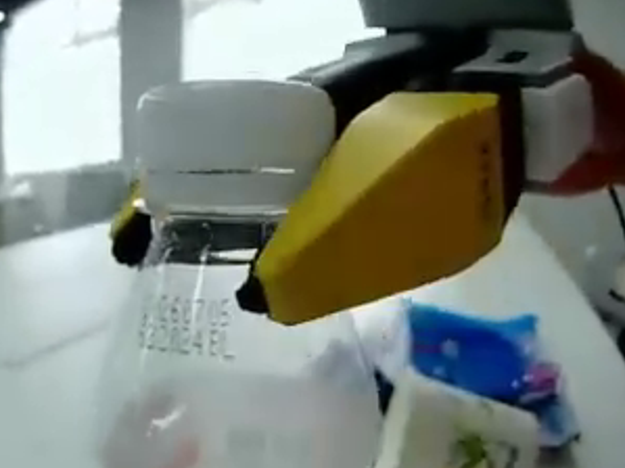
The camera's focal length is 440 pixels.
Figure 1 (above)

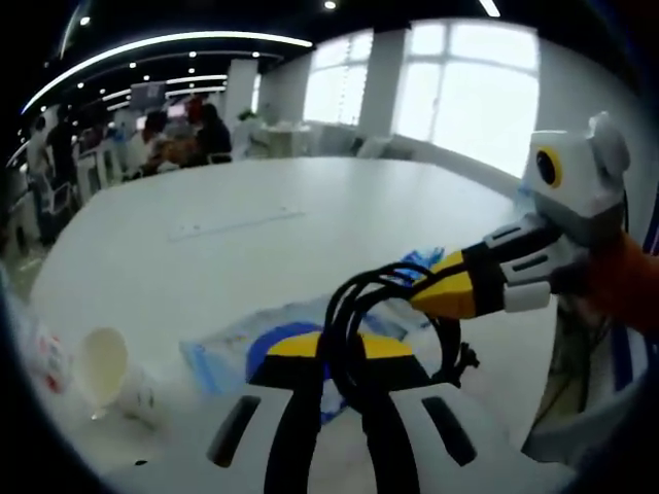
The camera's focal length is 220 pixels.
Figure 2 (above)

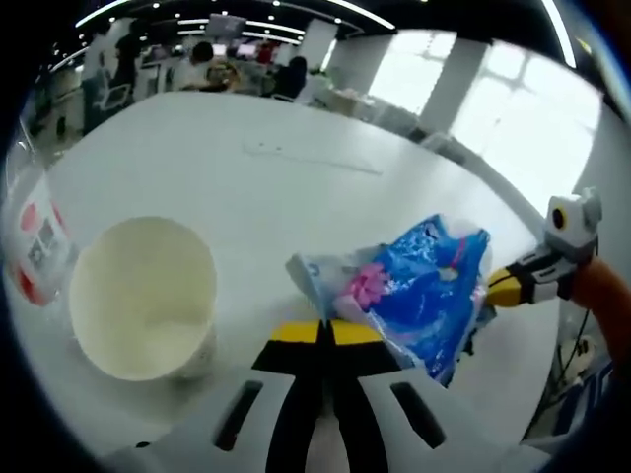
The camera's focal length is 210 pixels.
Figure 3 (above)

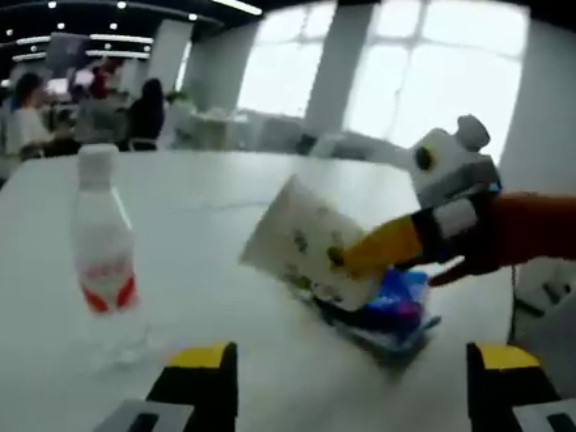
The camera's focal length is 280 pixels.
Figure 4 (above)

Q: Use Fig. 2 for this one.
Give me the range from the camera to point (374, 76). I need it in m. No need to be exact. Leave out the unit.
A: 2.41
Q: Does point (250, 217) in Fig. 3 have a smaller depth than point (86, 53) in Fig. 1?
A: Yep
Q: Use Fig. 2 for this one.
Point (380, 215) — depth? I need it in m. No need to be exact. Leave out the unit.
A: 0.54
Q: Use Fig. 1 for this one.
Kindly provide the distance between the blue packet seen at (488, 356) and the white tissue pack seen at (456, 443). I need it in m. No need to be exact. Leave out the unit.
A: 0.12
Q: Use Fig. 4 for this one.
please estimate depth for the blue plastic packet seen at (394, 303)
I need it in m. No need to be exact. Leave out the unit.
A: 0.29
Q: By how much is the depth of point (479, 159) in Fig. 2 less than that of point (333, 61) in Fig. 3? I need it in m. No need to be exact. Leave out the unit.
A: 2.38
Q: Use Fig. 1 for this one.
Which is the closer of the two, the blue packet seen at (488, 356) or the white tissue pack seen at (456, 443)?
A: white tissue pack
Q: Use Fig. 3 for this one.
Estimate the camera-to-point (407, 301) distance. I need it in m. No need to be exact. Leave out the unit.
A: 0.12
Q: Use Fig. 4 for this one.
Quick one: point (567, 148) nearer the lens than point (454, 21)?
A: Yep
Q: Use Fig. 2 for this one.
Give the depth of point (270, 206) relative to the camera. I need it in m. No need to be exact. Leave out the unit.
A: 0.50
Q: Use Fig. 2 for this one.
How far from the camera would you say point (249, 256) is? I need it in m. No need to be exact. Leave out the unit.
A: 0.33
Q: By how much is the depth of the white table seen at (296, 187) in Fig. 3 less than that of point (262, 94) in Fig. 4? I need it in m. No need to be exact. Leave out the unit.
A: 3.70
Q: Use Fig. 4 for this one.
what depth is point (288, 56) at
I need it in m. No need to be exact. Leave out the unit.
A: 3.54
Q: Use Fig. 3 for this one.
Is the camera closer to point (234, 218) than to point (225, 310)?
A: Nope
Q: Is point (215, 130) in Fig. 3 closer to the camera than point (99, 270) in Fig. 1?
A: Yep
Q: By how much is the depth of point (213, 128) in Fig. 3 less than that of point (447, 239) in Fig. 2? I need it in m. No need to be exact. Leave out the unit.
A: 0.13
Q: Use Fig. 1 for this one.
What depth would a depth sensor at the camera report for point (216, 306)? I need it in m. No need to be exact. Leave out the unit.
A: 0.07
